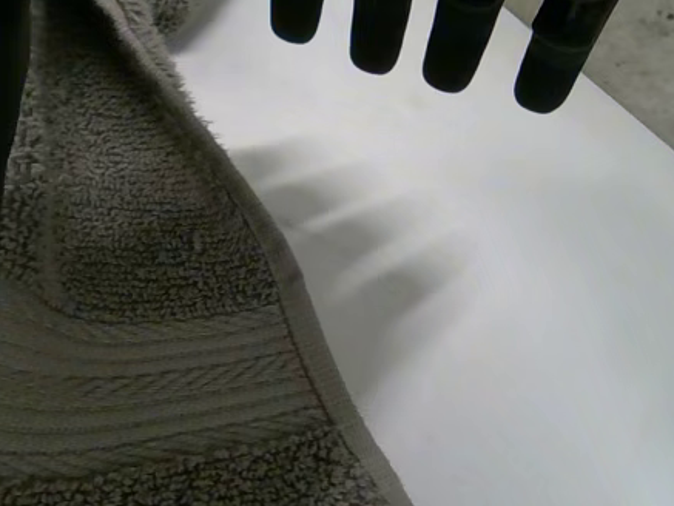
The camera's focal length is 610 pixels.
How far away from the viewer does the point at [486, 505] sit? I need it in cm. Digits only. 16.8
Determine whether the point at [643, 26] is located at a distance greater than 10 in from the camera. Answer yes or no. Yes.
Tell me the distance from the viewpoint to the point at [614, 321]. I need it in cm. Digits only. 27.8
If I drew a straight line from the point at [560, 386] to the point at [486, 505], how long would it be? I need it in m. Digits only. 0.071
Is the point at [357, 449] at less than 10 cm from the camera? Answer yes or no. No.
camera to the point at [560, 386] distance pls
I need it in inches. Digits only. 8.8
